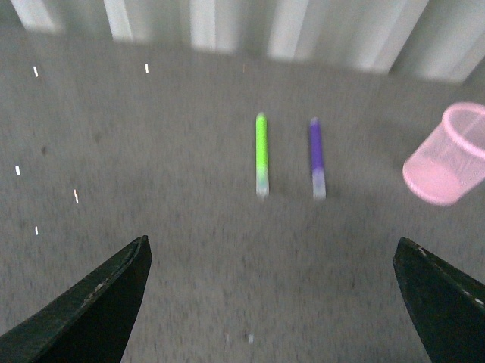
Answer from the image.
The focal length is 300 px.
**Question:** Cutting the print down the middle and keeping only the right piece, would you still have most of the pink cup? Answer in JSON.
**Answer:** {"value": "yes"}

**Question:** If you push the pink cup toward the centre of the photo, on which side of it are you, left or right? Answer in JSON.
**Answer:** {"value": "right"}

